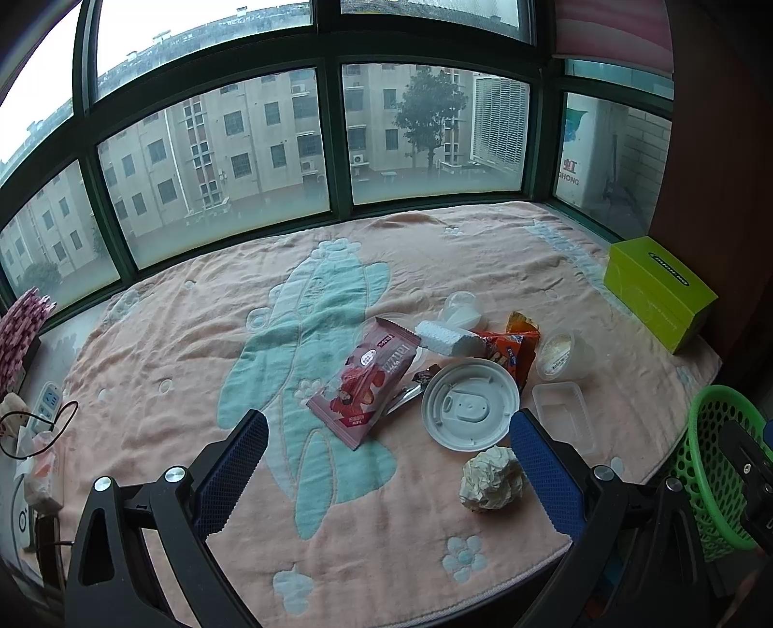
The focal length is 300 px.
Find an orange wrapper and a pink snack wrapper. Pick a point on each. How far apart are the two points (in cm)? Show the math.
Orange wrapper: at (512, 346), depth ≈ 29.5 cm
Pink snack wrapper: at (367, 379), depth ≈ 29.5 cm
Difference in the image plane ≈ 15.6 cm
Depth difference = 29.5 - 29.5 = 0.0 cm
Straight-line distance = √(difference in the image plane² + depth difference²) = √(15.6² + 0.0²) = 15.6 cm
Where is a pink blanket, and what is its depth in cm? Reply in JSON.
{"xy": [169, 338], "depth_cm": 40.6}
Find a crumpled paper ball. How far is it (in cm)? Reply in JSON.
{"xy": [491, 478], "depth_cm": 19.2}
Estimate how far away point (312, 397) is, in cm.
31.5
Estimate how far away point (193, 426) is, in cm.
29.0
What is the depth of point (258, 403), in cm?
31.9
